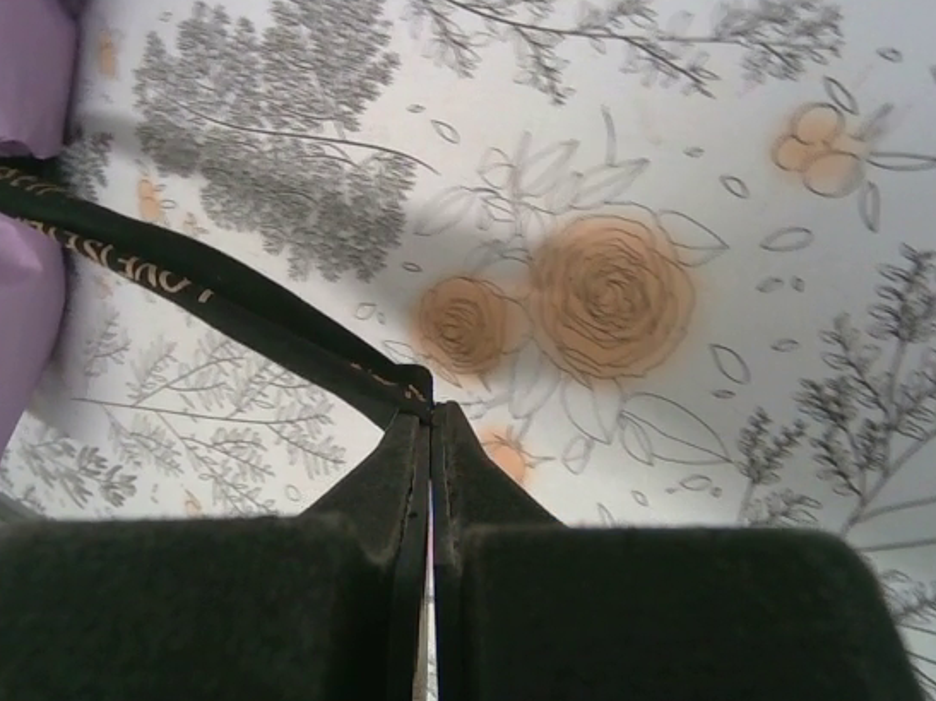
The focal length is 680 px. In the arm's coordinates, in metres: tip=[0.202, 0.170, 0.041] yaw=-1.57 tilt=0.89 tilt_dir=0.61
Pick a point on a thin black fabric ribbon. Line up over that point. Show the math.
Thin black fabric ribbon: pixel (236, 300)
Spot straight below the gripper: (507, 383)
Offset right in the image ≈ -0.054 m
Offset up in the image ≈ 0.022 m
Image right, in the arm's axes = (cos(yaw), sin(yaw)) = (cos(-1.57), sin(-1.57)) = (0.001, -1.000)
Image up, in the arm's axes = (-sin(yaw), cos(yaw)) = (1.000, 0.001)
Move = offset right * image right + offset up * image up = -0.054 * (0.001, -1.000) + 0.022 * (1.000, 0.001) = (0.022, 0.054) m
New position = tip + move = (0.202, 0.170) + (0.022, 0.054) = (0.224, 0.224) m
Distance to move = sqrt(0.022^2 + 0.054^2) = 0.058 m
Already lined up (within 0.02 m)? 0.058 >= 0.02, so no
